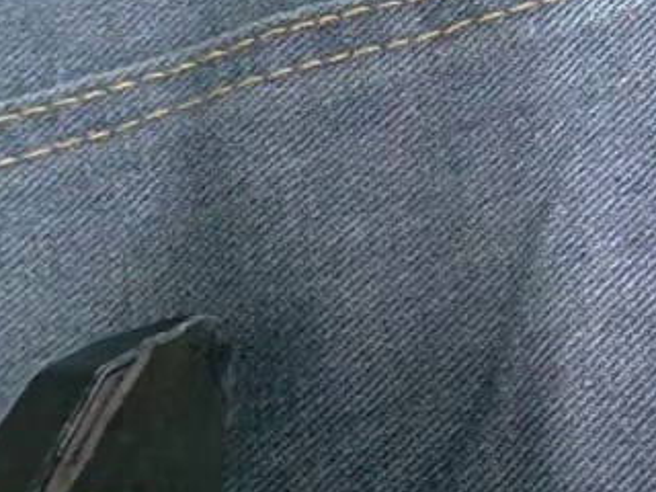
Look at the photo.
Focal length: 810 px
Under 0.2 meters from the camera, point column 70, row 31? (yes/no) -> yes
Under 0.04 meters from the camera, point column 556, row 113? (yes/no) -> no
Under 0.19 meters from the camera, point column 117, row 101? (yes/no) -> yes
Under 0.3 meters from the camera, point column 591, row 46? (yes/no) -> yes
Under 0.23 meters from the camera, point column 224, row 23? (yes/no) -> yes
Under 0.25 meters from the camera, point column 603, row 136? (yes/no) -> yes
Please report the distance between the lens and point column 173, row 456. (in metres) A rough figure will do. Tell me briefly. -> Somewhere near 0.08 meters.
